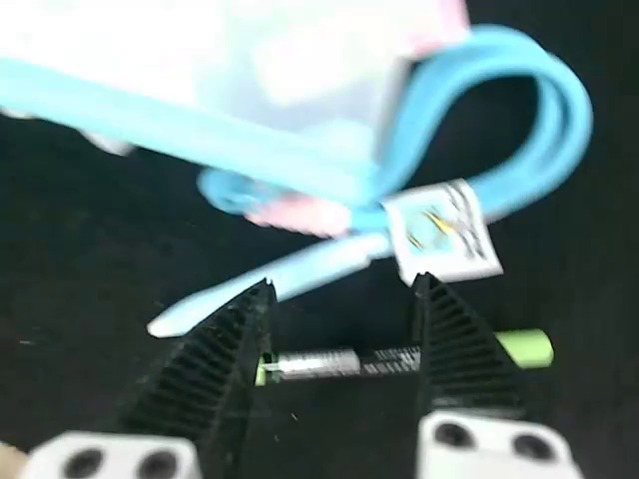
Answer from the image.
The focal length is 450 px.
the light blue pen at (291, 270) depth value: 16.0 cm.
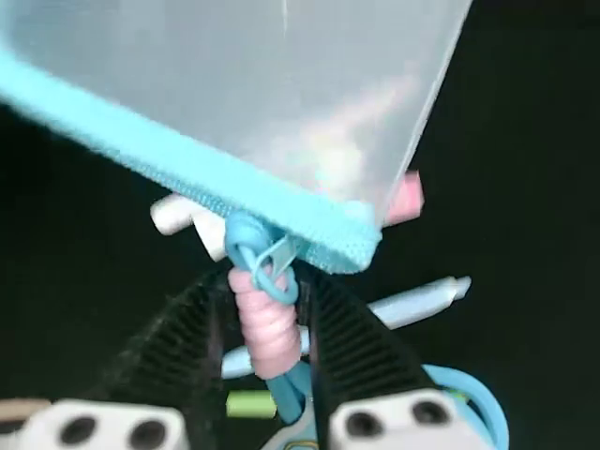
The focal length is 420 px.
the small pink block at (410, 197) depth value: 21.6 cm.
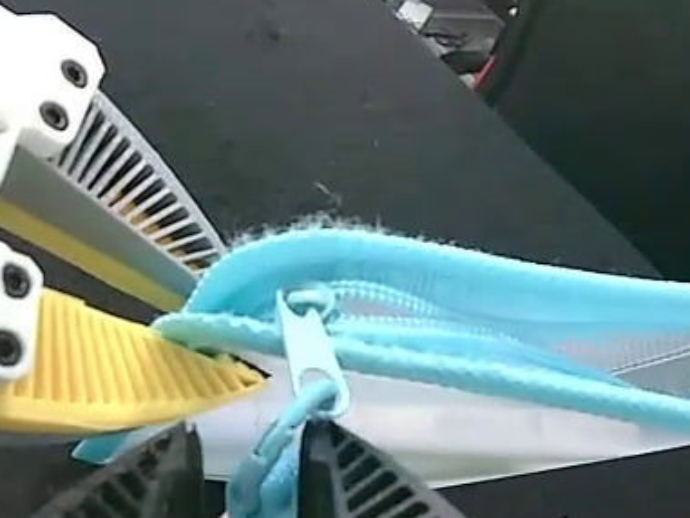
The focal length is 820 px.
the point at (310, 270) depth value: 16.4 cm.
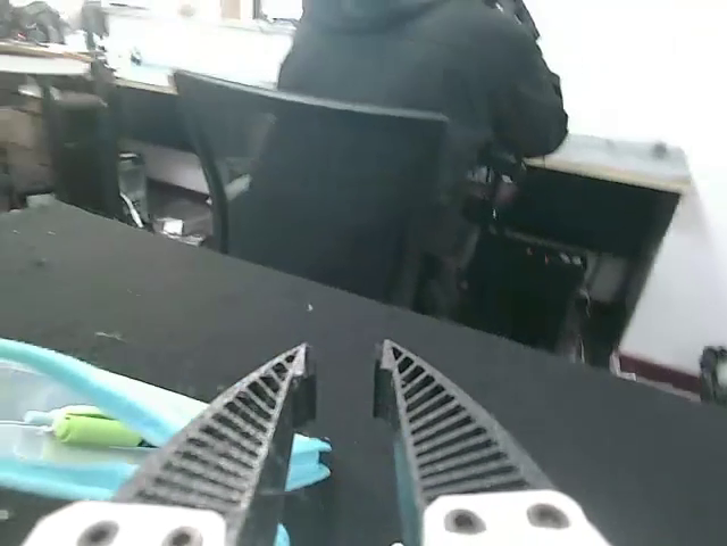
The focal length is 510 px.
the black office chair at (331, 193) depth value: 77.9 cm.
